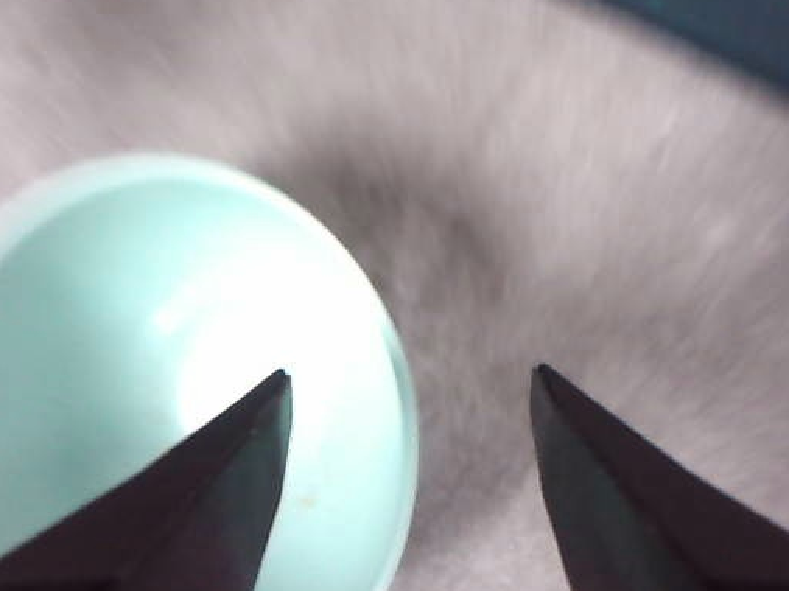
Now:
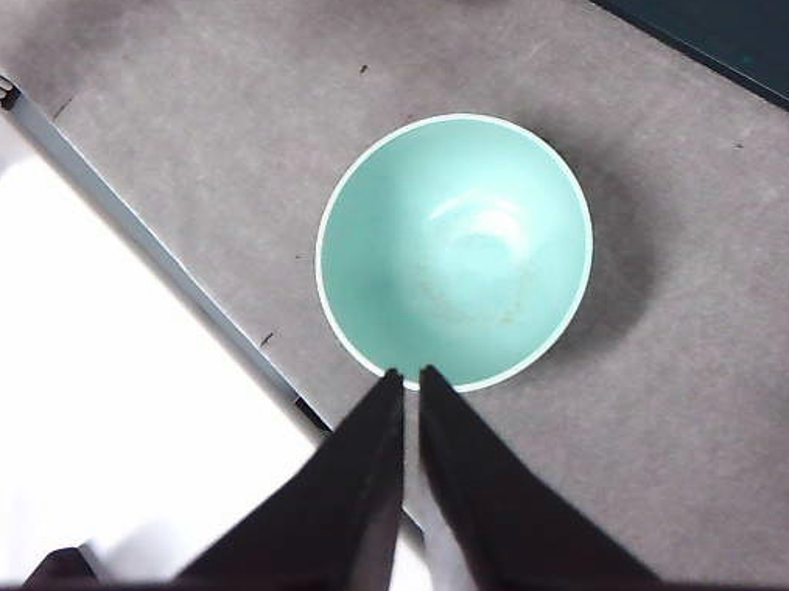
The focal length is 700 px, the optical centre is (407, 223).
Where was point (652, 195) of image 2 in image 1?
[526, 248]
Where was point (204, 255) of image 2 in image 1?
out of view
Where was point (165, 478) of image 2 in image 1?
out of view
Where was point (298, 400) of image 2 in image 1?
out of view
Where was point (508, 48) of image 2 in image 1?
[263, 2]
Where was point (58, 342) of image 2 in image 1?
out of view
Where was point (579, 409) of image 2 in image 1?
out of view
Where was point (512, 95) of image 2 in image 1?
[280, 86]
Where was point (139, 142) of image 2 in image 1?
out of view
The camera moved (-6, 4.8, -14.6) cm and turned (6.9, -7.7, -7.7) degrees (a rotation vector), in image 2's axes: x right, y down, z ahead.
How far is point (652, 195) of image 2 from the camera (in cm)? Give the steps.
Same point in image 1: (526, 248)
Lens distortion: small
Corrected for the turn = (526, 248) rotated by (-6.9, 7.7, 7.7) degrees = (617, 358)
Parallax in y = 358 - 195 = 163 px
Pixels from centre = 358 - 223 = 135 px
Depth = (focal length * move down - pixels from centre * move ahead) / parallax = (700 * 4.8 - 135 * (-14.6)) / 163 = (3360 - (-1971)) / 163 = 5331 / 163 = 32.7 cm
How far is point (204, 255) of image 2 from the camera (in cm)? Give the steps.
Same point in image 1: out of view, so can't triangulate
Estimated depth: about 39.7 cm
